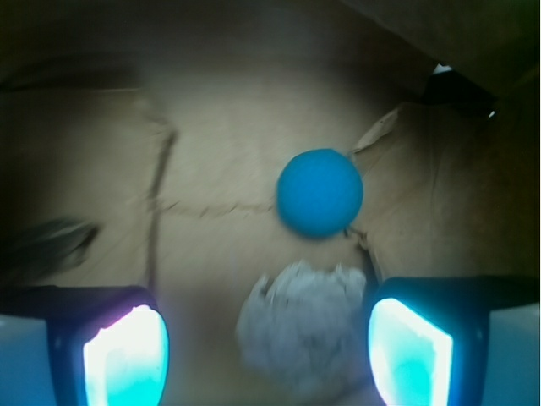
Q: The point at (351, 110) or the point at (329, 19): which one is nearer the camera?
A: Checking the point at (351, 110) against the point at (329, 19), the one with less depth is the point at (329, 19).
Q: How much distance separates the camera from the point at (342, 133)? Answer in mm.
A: Relative to the camera, the point at (342, 133) sits at a depth of 151 mm.
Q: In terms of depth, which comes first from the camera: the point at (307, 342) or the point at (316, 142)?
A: The nearer to the camera, of the point at (307, 342) and the point at (316, 142), is the point at (307, 342).
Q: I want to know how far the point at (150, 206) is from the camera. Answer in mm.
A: The point at (150, 206) is at a depth of 141 mm.
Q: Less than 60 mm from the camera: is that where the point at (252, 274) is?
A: No
